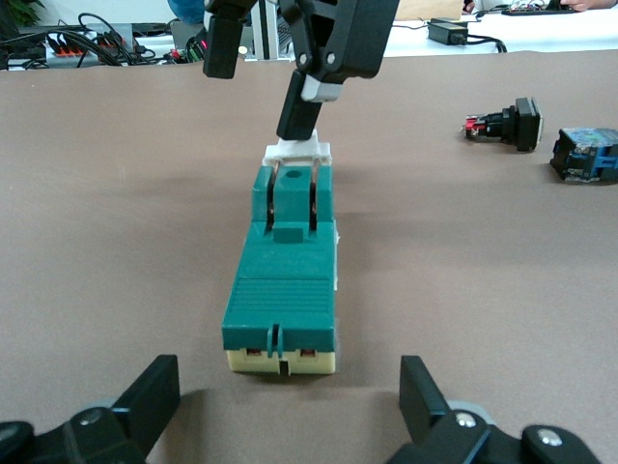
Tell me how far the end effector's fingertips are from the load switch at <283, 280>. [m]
0.044 meters
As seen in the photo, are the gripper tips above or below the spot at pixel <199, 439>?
above
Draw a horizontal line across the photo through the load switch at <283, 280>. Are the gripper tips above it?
no
